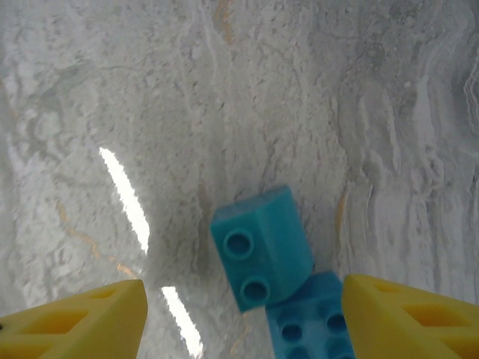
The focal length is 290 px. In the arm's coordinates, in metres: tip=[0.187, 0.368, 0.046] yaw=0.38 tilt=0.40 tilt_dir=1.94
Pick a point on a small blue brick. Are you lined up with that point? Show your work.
Small blue brick: at (258, 233)
Going straight down, the gripper lands at: (243, 290)
Gap right in the picture: about 0.005 m
Gap up in the picture: about 0.017 m
Picture right, in the arm's axes = (cos(yaw), sin(yaw)) = (cos(0.38), sin(0.38)) = (0.929, 0.371)
Picture up, in the arm's axes = (-sin(yaw), cos(yaw)) = (-0.371, 0.929)
Move = gap right * picture right + gap up * picture up = 0.005 * (0.929, 0.371) + 0.017 * (-0.371, 0.929) = (-0.002, 0.018) m
Goal = tip + move = (0.187, 0.368) + (-0.002, 0.018) = (0.185, 0.386) m
Distance to move = sqrt((-0.002)^2 + 0.018^2) = 0.018 m
Lined up (within 0.02 m)? 0.018 < 0.02, so yes
